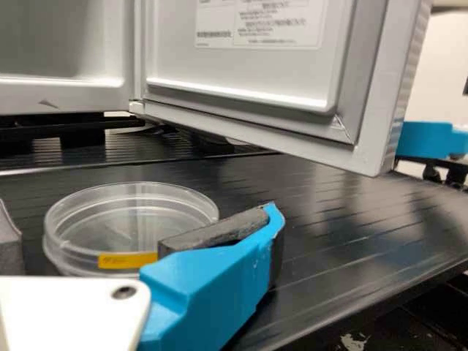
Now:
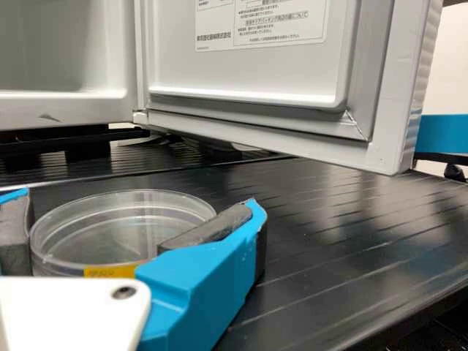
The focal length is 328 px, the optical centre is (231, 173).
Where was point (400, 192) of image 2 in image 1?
[381, 191]
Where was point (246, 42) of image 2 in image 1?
[245, 43]
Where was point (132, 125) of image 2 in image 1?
[128, 114]
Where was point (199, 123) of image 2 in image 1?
[195, 116]
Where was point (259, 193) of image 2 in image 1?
[251, 187]
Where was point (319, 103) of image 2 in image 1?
[312, 107]
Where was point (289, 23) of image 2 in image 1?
[287, 28]
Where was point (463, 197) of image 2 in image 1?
[439, 197]
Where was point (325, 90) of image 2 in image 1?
[318, 94]
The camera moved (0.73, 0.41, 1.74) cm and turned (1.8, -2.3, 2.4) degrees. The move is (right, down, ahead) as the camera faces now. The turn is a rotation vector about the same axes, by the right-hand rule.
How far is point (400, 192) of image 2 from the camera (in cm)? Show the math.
In image 1: (381, 191)
Lens distortion: small
Corrected for the turn = (381, 191) rotated by (-1.8, 2.3, -2.4) degrees = (398, 195)
Shift in y = 195 - 192 = 3 px, too small to triangulate
Depth ≈ 31.1 cm
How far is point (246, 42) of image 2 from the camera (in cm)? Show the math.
In image 1: (245, 43)
Lens distortion: small
Corrected for the turn = (245, 43) rotated by (-1.8, 2.3, -2.4) degrees = (253, 54)
Shift in y = 54 - 42 = 12 px
Pixels from centre = 54 - 173 = -119 px
Depth = (focal length · move down - pixels from centre · move ahead) / shift = (328 · 0.41 - (-119) · 1.74) / 12 = (134.48 - (-207.06)) / 12 = 341.54 / 12 = 28.5 cm
